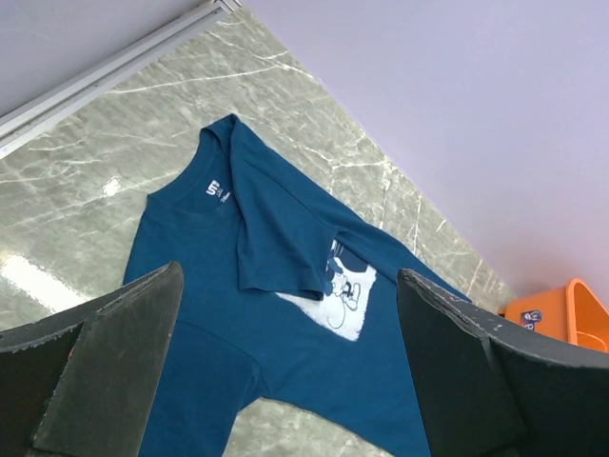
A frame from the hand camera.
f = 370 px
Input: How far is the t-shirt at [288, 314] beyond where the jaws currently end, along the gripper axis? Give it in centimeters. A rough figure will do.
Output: Approx. 16 cm
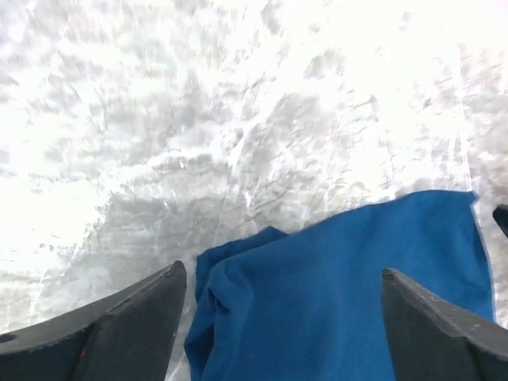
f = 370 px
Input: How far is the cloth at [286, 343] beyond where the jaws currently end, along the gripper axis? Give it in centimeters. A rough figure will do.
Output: Approx. 2 cm
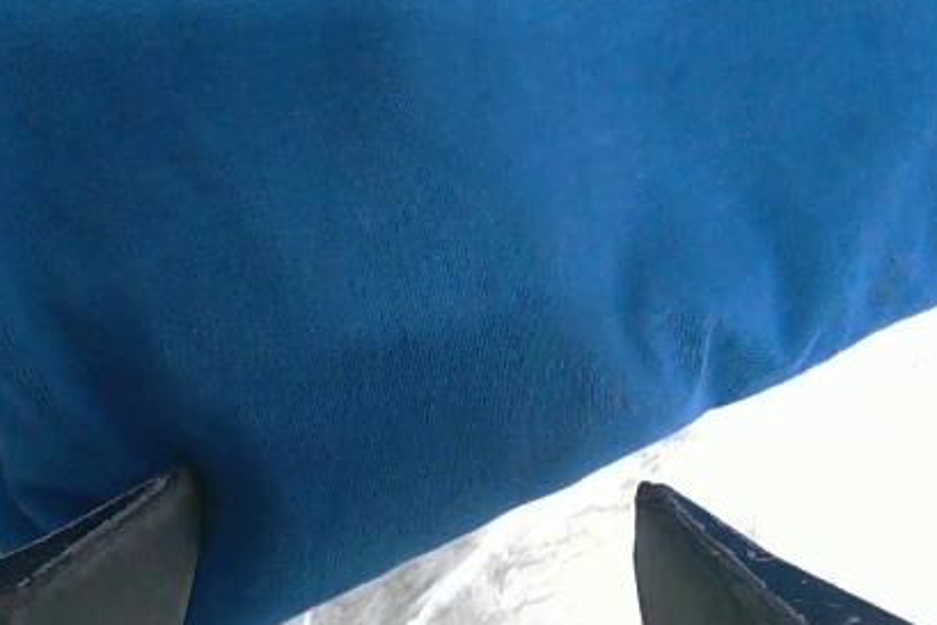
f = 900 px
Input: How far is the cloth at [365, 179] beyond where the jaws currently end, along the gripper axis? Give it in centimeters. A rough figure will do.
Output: Approx. 4 cm
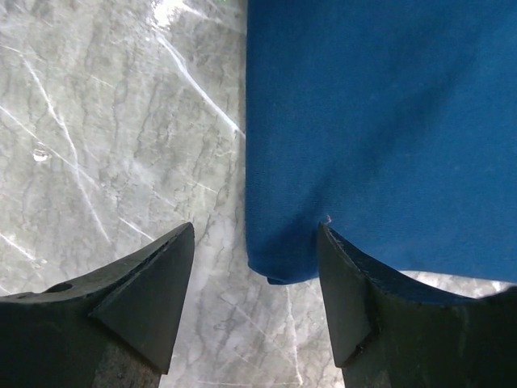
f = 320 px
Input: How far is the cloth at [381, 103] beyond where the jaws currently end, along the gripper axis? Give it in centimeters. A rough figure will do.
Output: Approx. 6 cm
